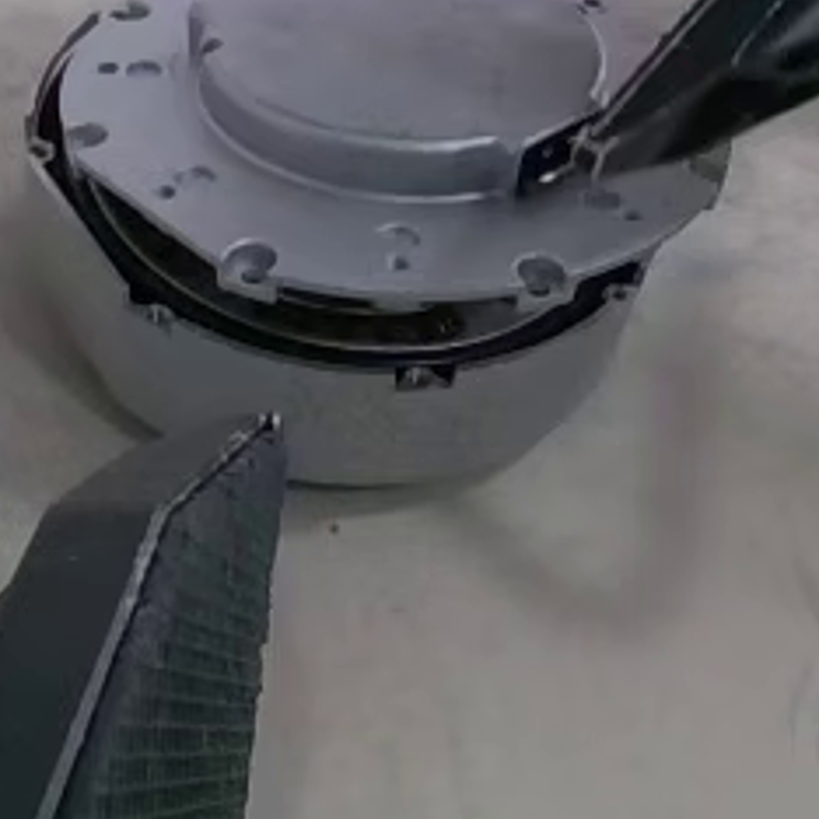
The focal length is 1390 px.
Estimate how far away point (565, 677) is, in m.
0.168
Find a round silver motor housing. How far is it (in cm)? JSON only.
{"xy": [278, 141], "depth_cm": 17.6}
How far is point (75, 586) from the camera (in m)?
0.074
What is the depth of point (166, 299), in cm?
16.3
